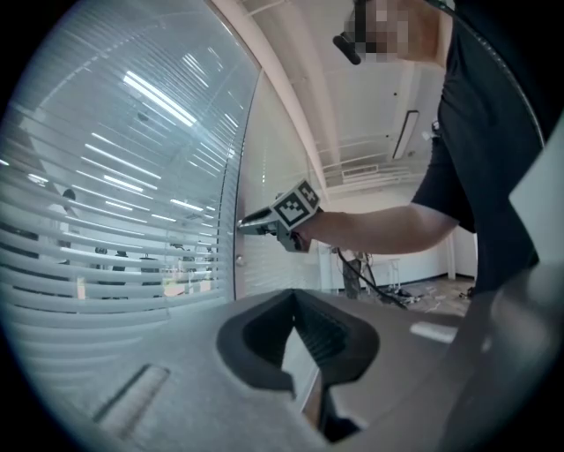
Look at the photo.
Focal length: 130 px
Which is closer to the camera if you compare the surface at (180,288) and the surface at (199,211)?
surface at (180,288)

ok so the surface at (389,170) and the surface at (286,146), which one is further away from the camera in this shot
surface at (389,170)

Can you measure the surface at (347,170) to the surface at (176,284) in m?
3.480

Depth of the surface at (347,170) minus depth of the surface at (249,244) in m?
2.496

What's the depth of the surface at (176,284) in this frame in m?
0.199

Compute the norm of the vector from the surface at (249,244) to the surface at (286,146). [m]
0.795

